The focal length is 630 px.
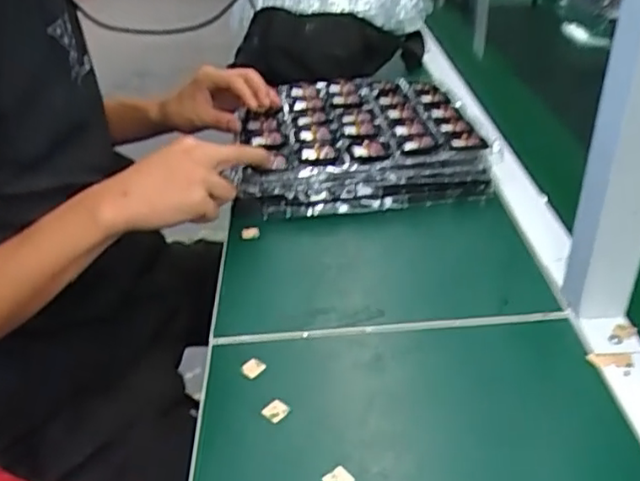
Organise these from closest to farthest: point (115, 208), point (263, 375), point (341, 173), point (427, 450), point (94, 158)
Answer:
point (427, 450), point (263, 375), point (115, 208), point (341, 173), point (94, 158)

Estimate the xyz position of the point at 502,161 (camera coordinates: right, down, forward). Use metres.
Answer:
(0.199, -0.086, 0.681)

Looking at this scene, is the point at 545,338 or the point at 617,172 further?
the point at 545,338

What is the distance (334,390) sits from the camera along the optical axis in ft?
1.542

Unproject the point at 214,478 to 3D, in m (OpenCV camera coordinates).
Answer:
(-0.068, 0.155, 0.418)

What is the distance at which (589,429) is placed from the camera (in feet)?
1.400

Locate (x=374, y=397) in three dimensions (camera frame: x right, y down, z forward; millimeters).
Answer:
(40, 114, 462)

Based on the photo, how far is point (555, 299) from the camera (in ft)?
1.745

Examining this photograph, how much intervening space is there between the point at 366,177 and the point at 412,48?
47.9cm

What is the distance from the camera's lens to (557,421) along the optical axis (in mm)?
436

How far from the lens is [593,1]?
4.346 feet

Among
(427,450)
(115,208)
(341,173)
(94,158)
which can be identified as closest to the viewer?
(427,450)

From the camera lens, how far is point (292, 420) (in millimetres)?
453

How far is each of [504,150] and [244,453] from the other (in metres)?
0.432

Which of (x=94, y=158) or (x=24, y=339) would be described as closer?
(x=24, y=339)

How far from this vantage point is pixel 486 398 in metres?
0.457

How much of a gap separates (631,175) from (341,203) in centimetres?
29.9

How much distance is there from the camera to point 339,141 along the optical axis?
2.304 feet

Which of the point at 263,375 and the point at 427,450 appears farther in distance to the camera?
the point at 263,375

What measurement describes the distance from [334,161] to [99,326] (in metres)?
0.329

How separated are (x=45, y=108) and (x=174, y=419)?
1.213 feet

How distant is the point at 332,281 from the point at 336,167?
0.460 ft

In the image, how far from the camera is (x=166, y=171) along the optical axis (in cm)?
57.9
